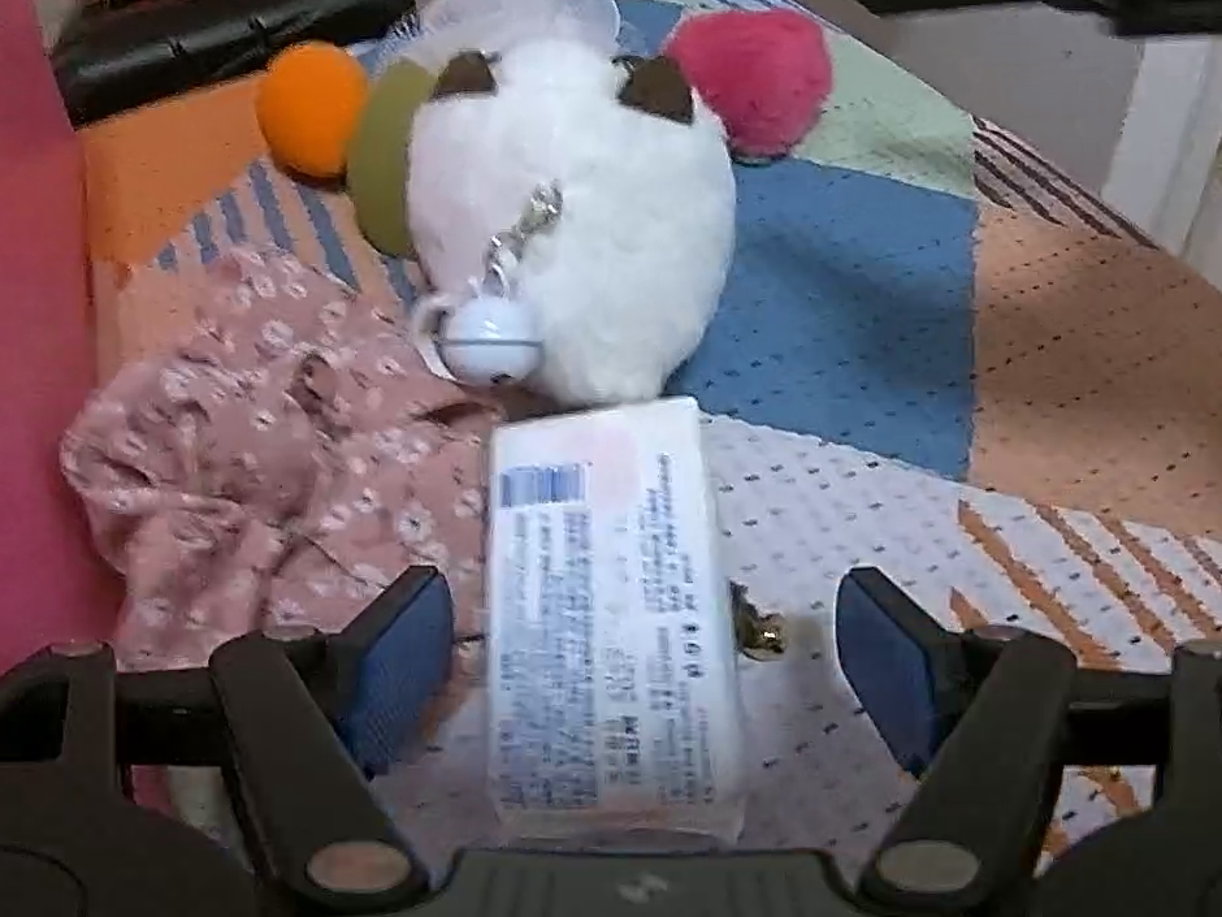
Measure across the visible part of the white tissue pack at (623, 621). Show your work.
True size ≈ 4.2 cm
Edge pixels: (487, 625), (731, 618)
Size in the image = √((731 - 487)² + (625 - 618)²) = 244 px
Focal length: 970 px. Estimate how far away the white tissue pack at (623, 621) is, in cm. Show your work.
Distance from the camera = focal length × true size / size in the image = 970 × 4.2 / 244 = 16.7 cm
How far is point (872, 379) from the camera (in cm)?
23.9
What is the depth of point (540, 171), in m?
0.195
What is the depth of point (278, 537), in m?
0.164
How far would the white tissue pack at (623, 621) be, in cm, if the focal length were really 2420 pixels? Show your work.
Distance from the camera = focal length × true size / size in the image = 2420 × 4.2 / 244 = 41.7 cm
